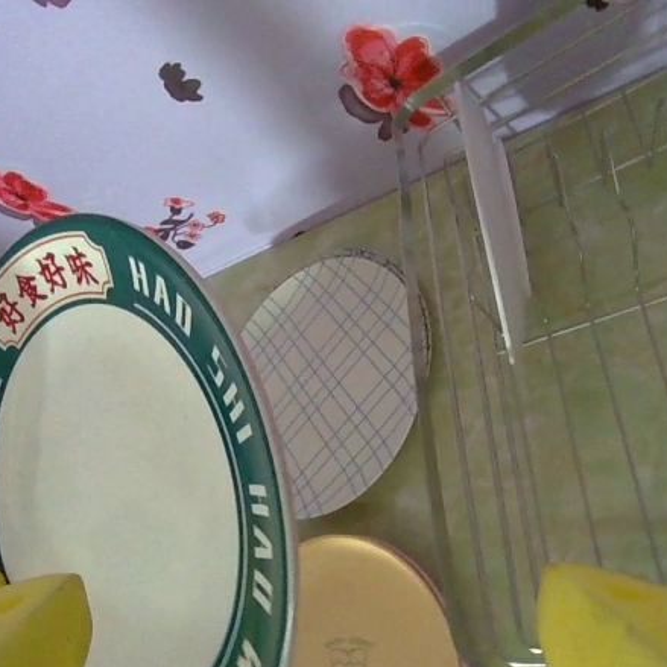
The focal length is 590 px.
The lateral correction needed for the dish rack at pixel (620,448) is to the right.
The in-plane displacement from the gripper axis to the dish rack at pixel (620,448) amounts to 20 centimetres to the right and 14 centimetres down.
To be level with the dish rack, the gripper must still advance 25 centimetres.
